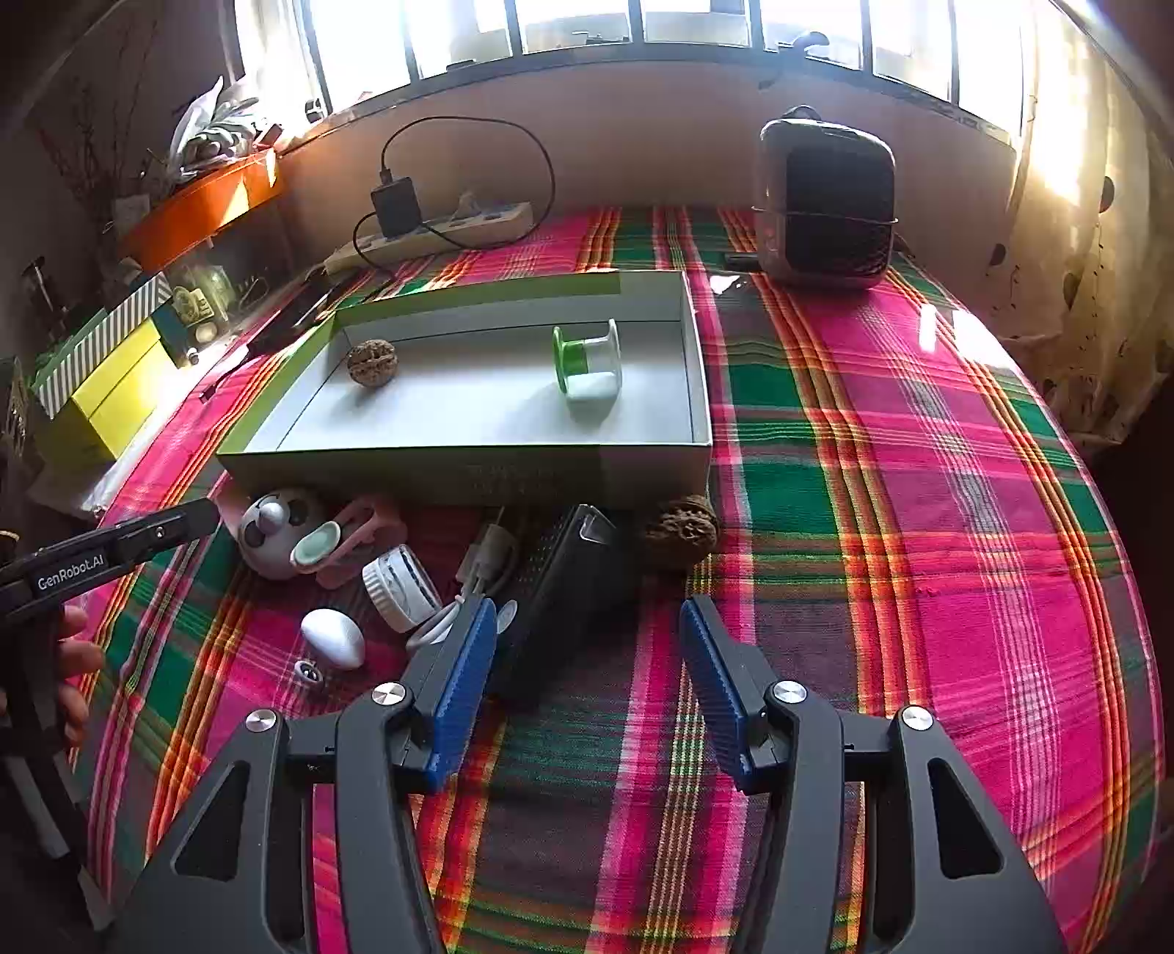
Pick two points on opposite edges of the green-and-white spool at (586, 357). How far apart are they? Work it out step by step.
Physical size ~ 3.2 cm
Edges: (554, 361), (620, 354)
Size in pixels = sqrt((620 - 554)**2 + (361 - 354)**2) = 66 px
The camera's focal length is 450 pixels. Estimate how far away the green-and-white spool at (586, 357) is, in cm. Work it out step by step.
Distance = focal length * physical size / size in pixels = 450 * 3.2 / 66 = 21.8 cm
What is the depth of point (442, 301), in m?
0.264
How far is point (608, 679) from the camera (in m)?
0.134
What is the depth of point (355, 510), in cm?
16.3
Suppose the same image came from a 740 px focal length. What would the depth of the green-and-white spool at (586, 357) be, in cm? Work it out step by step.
Distance = focal length * physical size / size in pixels = 740 * 3.2 / 66 = 35.9 cm
